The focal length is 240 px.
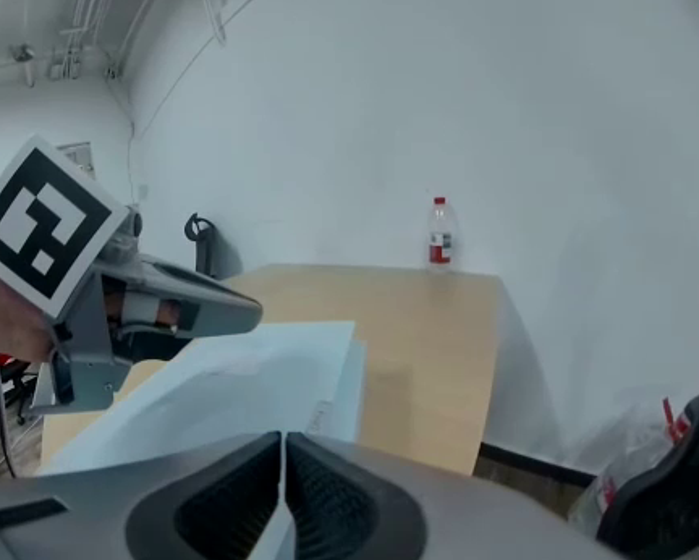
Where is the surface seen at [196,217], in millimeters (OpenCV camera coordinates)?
(-937, -421, 1330)

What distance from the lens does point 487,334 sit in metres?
0.424

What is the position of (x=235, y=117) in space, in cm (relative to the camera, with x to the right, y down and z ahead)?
(-54.3, -87.2, 107.7)

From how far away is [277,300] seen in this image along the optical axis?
26.73 inches

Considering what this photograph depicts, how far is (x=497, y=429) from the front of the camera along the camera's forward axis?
2.699 ft

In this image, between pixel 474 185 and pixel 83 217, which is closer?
pixel 83 217

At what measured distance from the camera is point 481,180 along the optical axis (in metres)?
0.697

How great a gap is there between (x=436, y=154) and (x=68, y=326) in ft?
2.901

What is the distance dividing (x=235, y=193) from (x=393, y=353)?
1241 mm

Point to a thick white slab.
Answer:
[249,368]

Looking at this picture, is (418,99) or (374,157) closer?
(418,99)

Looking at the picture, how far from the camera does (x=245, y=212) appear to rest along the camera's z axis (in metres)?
1.227

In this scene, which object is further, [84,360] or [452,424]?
[452,424]

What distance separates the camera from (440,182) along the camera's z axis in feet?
2.479

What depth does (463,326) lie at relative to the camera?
0.458m

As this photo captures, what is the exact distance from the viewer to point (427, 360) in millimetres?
362

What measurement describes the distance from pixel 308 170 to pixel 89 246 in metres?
1.003

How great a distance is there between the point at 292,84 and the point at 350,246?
729 mm
